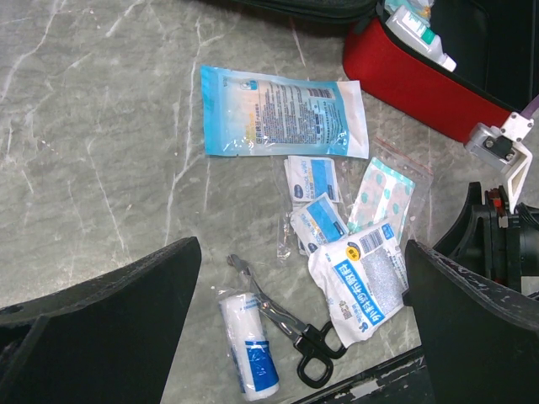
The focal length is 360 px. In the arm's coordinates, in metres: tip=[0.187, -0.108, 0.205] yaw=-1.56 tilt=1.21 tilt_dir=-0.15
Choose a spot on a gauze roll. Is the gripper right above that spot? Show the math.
Gauze roll: pixel (250, 355)
Going straight down, the gripper lands at: (219, 281)
Gap right in the picture ≈ 0.025 m
Gap up in the picture ≈ -0.060 m
Picture right, in the arm's axes = (cos(yaw), sin(yaw)) = (cos(-1.56), sin(-1.56)) = (0.011, -1.000)
Picture up, in the arm's axes = (-sin(yaw), cos(yaw)) = (1.000, 0.011)
Move = gap right × picture right + gap up × picture up = 0.025 × (0.011, -1.000) + (-0.060) × (1.000, 0.011) = (-0.060, -0.026) m
Target = tip + move = (0.187, -0.108) + (-0.060, -0.026) = (0.127, -0.134) m
Length of the move = √((-0.060)² + (-0.026)²) = 0.065 m
Lined up (within 0.02 m)? 0.065 ≥ 0.02, so no
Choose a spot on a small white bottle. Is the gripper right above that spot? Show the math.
Small white bottle: pixel (407, 27)
Going straight down, the gripper lands at: (219, 281)
Gap right in the picture ≈ 0.180 m
Gap up in the picture ≈ 0.294 m
Picture right, in the arm's axes = (cos(yaw), sin(yaw)) = (cos(-1.56), sin(-1.56)) = (0.011, -1.000)
Picture up, in the arm's axes = (-sin(yaw), cos(yaw)) = (1.000, 0.011)
Move = gap right × picture right + gap up × picture up = 0.180 × (0.011, -1.000) + 0.294 × (1.000, 0.011) = (0.296, -0.177) m
Target = tip + move = (0.187, -0.108) + (0.296, -0.177) = (0.483, -0.285) m
Length of the move = √(0.296² + (-0.177)²) = 0.345 m
Lined up (within 0.02 m)? 0.345 ≥ 0.02, so no
